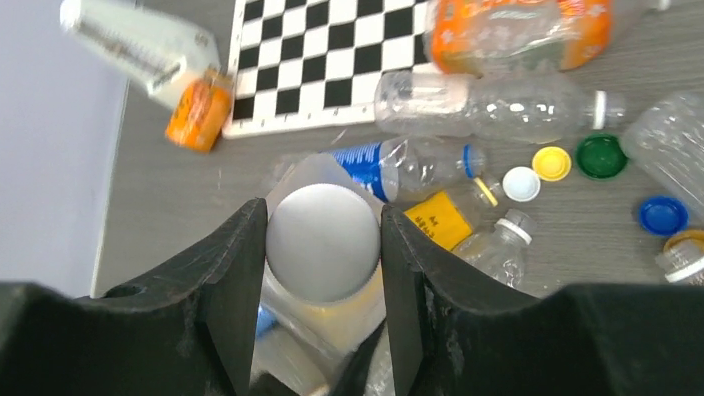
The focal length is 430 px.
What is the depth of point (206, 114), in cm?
56.0
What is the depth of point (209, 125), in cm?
56.8
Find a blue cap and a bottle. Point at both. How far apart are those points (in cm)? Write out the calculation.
Blue cap: pixel (663, 213), depth ≈ 33.2 cm
Bottle: pixel (530, 108), depth ≈ 36.0 cm
Offset across the image ≈ 12.5 cm
Depth offset = 36.0 - 33.2 = 2.8 cm
Straight-line distance = √(offset across the image² + depth offset²) = √(12.5² + 2.8²) = 12.8 cm
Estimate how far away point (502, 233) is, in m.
0.377
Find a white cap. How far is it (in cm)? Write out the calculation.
Position in the image: (521, 181)
Edge pixels: (521, 166), (521, 201)
Apparent span = 201 - 166 = 35 px
True span ≈ 3.1 cm
Distance = focal length × true span / apparent span = 430 × 3.1 / 35 = 38.1 cm
